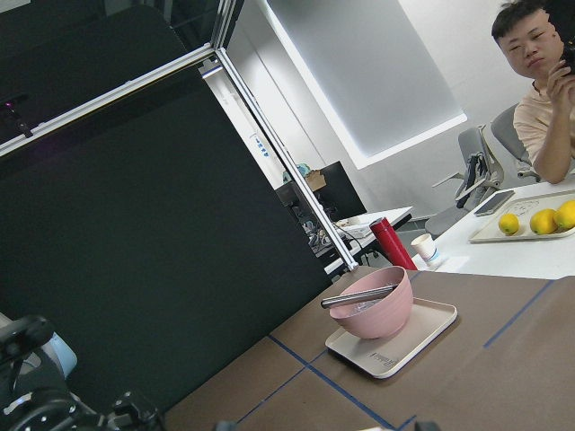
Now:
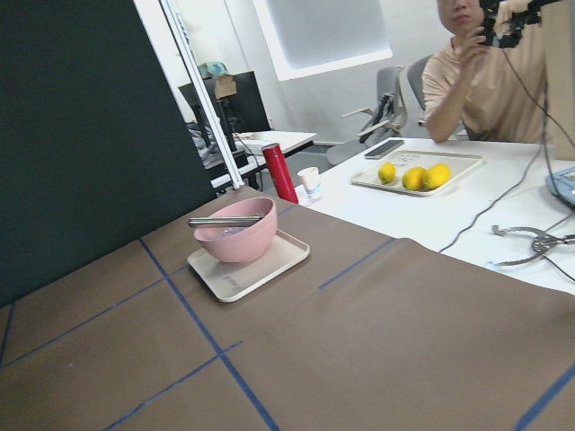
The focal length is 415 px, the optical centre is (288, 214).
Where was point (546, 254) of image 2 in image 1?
out of view
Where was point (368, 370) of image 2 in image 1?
out of view
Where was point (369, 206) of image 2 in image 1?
[502, 260]
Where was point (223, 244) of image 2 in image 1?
[361, 319]
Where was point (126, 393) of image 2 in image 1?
out of view
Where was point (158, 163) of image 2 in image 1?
[273, 259]
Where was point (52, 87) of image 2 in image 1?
[177, 208]
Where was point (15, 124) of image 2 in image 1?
[151, 245]
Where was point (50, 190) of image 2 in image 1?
[184, 300]
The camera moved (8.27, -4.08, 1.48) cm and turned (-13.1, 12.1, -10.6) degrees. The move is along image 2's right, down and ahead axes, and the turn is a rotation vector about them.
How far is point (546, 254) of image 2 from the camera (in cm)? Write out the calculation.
Match in image 1: out of view, so can't triangulate
Depth ~ 76.4 cm
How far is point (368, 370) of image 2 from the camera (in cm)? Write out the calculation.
Match in image 1: out of view, so can't triangulate
Depth ~ 54.9 cm
